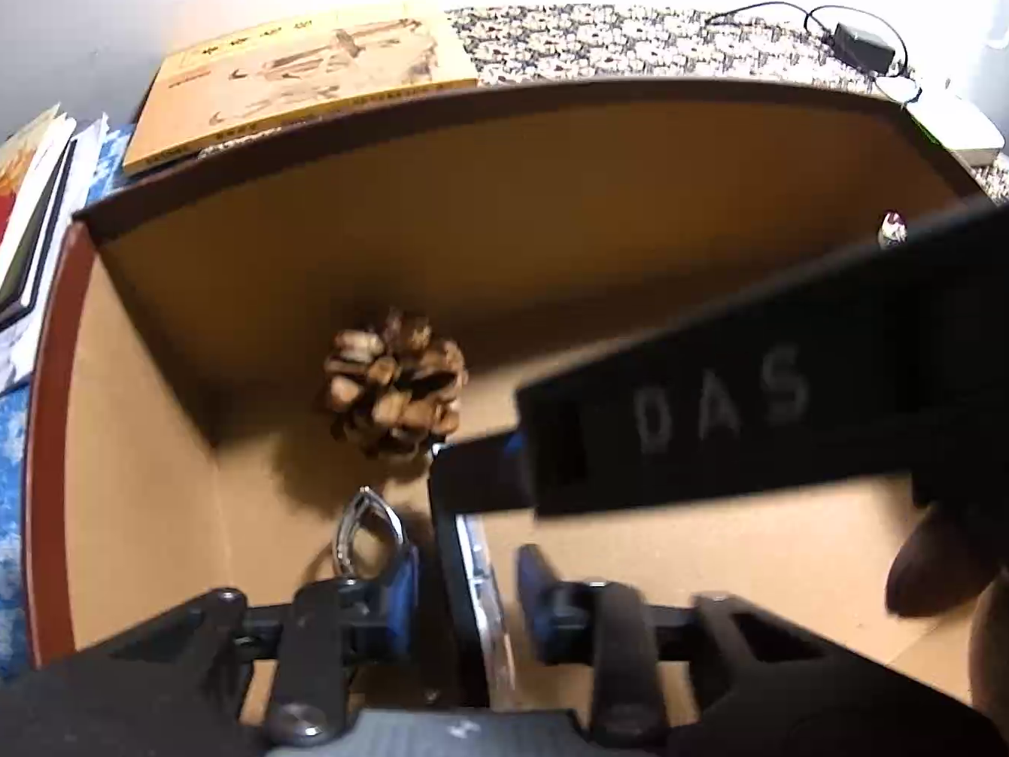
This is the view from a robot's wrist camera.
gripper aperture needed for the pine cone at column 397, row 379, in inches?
Roughly 1.8 inches.
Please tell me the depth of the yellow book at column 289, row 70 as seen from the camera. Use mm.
The depth is 334 millimetres.
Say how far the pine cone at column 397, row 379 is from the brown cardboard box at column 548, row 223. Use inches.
Looks like 3.0 inches.
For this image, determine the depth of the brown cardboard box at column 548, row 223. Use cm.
18.7 centimetres.
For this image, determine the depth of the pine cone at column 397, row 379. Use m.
The depth is 0.181 metres.
